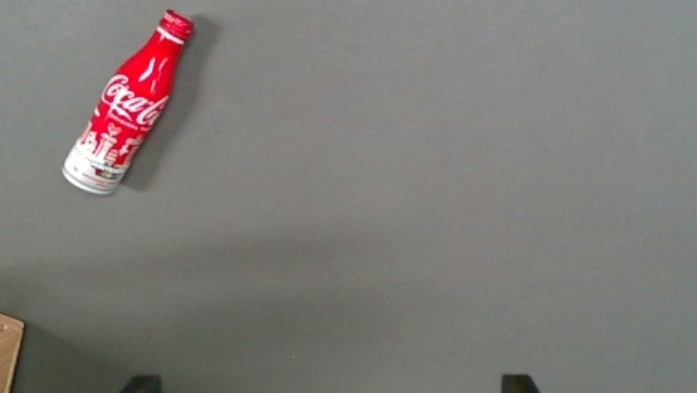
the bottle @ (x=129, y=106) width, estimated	5.4 centimetres
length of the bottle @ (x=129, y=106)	19.3 centimetres
